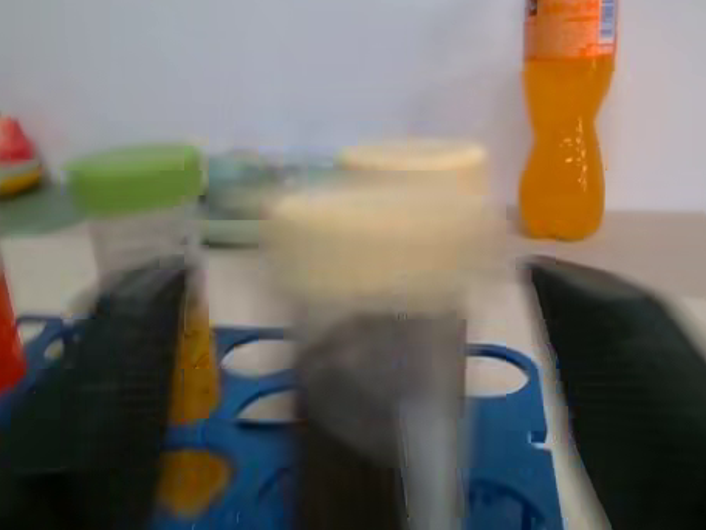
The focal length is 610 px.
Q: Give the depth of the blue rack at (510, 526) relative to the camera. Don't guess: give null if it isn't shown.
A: 0.134 meters.
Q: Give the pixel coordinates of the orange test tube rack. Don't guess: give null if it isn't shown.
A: null
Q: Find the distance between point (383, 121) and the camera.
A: 0.569 meters.
